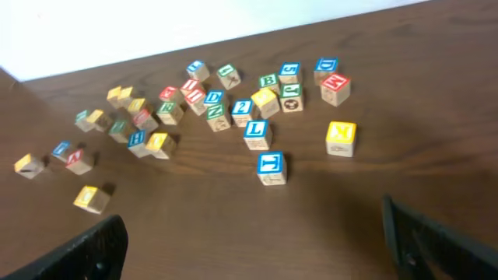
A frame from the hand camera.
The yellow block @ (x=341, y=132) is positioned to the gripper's right.
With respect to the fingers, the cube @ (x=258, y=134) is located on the right.
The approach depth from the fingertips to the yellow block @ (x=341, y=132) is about 21 cm.
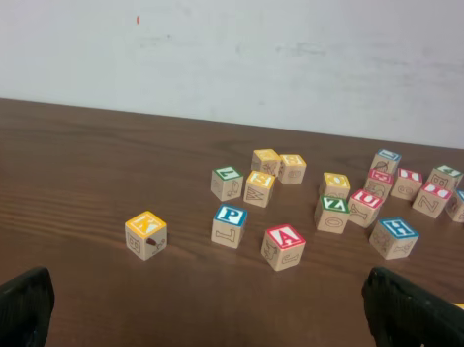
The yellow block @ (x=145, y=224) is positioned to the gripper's left.
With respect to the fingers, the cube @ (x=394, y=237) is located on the right.
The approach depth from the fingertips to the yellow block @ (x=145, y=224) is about 19 cm.
